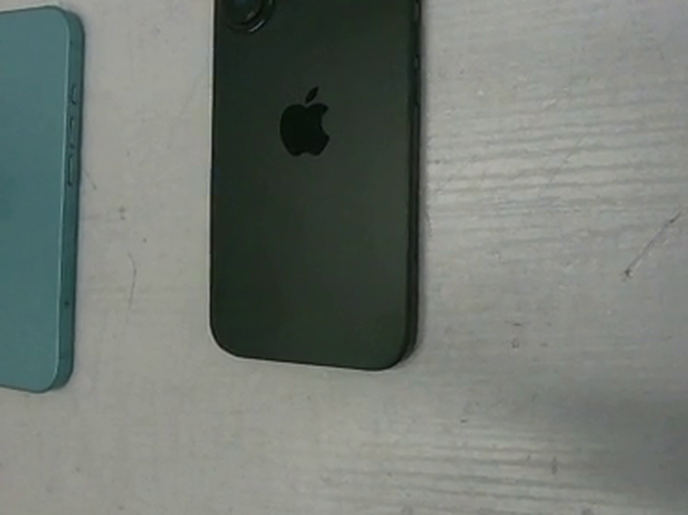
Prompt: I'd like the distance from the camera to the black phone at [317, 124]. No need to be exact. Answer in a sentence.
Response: It's roughly 0.20 metres from the lens.

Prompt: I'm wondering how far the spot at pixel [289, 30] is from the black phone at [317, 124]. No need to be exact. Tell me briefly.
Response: approx 0.03 metres

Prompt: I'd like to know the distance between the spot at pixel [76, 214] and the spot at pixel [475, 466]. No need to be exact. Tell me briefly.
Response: Just about 0.16 metres.

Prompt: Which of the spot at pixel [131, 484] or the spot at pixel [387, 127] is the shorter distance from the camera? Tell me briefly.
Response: Should be the spot at pixel [387, 127].

